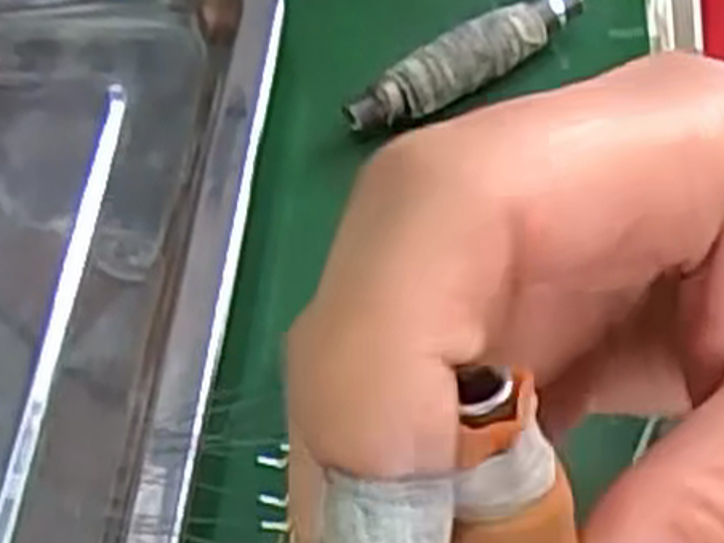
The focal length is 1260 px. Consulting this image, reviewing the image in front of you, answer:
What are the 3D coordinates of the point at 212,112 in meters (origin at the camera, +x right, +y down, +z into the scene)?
(-0.040, -0.043, 0.346)

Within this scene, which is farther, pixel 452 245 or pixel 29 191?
pixel 29 191

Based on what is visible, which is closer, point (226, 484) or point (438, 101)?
point (226, 484)

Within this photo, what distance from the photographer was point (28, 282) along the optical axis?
1.034ft

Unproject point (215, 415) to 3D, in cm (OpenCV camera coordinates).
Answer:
(-3.1, 3.0, 26.7)

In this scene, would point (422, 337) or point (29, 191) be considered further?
point (29, 191)

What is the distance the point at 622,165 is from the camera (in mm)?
134

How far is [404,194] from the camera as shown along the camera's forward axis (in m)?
0.124

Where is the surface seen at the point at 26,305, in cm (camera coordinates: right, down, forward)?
(-8.1, 0.8, 31.2)

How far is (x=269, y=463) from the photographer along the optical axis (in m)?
0.260

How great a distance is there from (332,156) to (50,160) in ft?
0.250

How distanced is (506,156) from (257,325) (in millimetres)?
176

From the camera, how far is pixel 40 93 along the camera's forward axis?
363mm

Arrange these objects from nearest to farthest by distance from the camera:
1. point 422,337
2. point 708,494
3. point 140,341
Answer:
point 422,337 < point 708,494 < point 140,341

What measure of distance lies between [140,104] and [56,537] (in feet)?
0.429

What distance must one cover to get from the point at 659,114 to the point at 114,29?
26.2 centimetres

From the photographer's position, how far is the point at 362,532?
120mm

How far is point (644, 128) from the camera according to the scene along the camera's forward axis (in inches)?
5.39

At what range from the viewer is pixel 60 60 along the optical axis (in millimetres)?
370

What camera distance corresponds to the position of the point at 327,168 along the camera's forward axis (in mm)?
332

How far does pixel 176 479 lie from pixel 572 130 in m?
0.151

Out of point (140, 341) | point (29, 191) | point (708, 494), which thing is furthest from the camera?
point (29, 191)

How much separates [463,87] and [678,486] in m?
0.205
